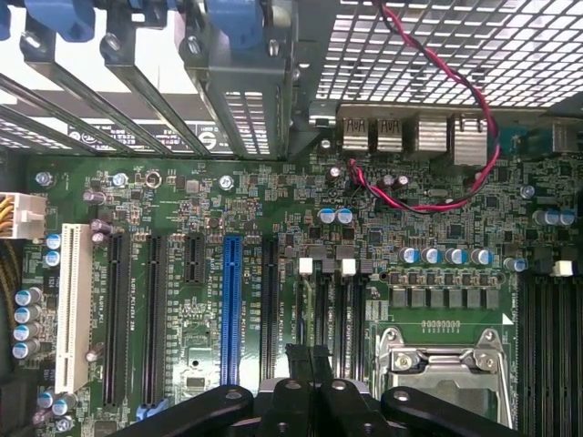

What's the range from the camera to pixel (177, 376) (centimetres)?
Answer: 19.6cm from the camera.
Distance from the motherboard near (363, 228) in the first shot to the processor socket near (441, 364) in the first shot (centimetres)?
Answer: 8.5cm
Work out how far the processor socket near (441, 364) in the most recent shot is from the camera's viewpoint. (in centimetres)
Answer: It's roughly 19.4cm from the lens.
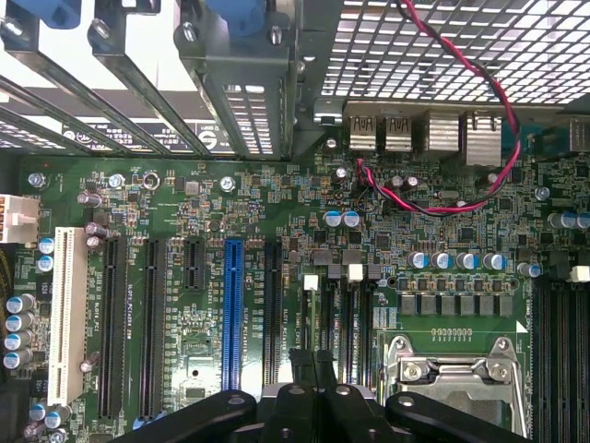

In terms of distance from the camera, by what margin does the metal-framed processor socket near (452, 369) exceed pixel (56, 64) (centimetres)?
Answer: Just about 9.5cm.
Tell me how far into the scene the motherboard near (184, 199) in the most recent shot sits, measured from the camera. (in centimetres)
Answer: Roughly 19.4cm from the viewpoint.
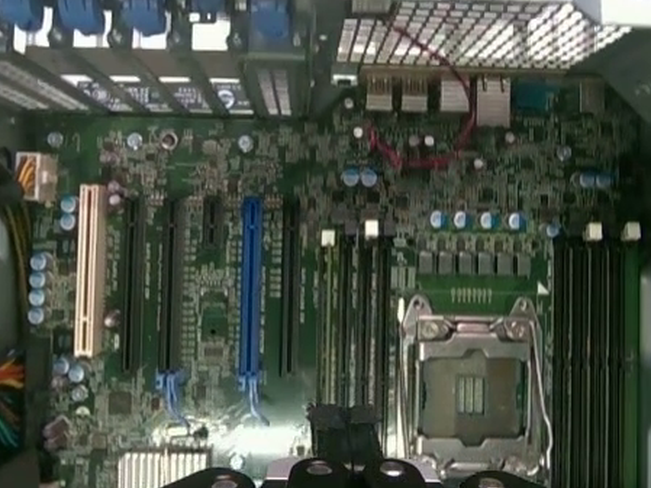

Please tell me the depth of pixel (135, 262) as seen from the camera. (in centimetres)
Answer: Looks like 29.4cm.
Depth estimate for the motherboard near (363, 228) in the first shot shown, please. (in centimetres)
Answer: 20.2cm.
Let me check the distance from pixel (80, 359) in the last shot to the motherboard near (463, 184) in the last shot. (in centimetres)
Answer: Around 22.3cm, point to point.
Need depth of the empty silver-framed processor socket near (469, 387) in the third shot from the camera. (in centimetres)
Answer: Looks like 30.6cm.
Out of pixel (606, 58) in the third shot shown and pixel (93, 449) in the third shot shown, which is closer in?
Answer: Pixel (606, 58) in the third shot shown is nearer.
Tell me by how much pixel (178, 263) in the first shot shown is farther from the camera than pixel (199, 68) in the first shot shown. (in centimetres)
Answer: 10.5cm, approximately.
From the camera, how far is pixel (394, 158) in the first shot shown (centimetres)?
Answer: It's roughly 20.2cm from the lens.
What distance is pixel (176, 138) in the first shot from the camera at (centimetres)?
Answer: Around 16.6cm.
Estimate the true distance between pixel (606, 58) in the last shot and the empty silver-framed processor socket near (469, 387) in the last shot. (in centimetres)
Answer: 17.5cm
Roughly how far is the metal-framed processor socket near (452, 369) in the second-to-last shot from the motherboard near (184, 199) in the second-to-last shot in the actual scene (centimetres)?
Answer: Somewhere around 16.7cm.
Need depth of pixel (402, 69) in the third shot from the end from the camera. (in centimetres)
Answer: Maybe 13.4cm.
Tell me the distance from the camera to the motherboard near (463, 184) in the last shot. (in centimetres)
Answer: Approximately 30.7cm.
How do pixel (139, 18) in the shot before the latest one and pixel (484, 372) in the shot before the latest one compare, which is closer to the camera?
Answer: Pixel (139, 18) in the shot before the latest one, I think.
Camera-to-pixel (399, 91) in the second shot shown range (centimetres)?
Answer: Estimated at 15.4cm.
